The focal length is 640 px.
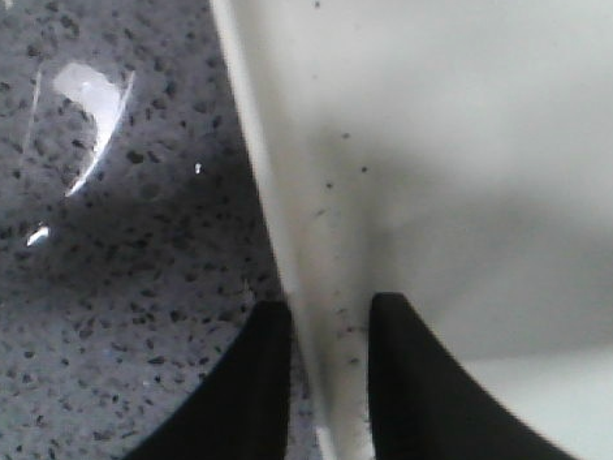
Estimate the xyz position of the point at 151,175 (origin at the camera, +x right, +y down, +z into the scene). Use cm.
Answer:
(-3.0, -1.1, 12.7)

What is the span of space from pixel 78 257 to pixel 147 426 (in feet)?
0.132

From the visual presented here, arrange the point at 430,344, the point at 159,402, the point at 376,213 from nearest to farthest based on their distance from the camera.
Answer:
the point at 430,344
the point at 376,213
the point at 159,402

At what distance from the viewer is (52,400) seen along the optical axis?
145 millimetres

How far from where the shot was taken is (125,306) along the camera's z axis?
13.6cm

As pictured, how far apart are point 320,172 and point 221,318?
0.038 meters

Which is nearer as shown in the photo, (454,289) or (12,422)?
(454,289)

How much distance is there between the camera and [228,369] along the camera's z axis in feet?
0.295

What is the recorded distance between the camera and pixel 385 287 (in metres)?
0.127

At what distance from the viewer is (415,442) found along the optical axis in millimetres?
79

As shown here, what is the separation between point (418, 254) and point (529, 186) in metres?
0.024

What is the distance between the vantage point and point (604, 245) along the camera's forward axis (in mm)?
121

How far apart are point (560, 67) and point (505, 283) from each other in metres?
0.042

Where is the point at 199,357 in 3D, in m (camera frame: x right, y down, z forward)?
(-0.022, 0.027, 0.139)

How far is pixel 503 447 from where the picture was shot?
0.074 metres

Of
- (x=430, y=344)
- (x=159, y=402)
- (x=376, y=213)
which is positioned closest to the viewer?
(x=430, y=344)

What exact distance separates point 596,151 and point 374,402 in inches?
2.36

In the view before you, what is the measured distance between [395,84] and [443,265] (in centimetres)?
3.6

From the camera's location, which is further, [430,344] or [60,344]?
[60,344]

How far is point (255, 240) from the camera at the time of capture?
12.9cm

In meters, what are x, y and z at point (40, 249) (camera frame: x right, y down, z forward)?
(-0.054, 0.004, 0.133)

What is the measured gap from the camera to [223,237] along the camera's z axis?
13.0 cm

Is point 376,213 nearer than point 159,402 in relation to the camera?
Yes
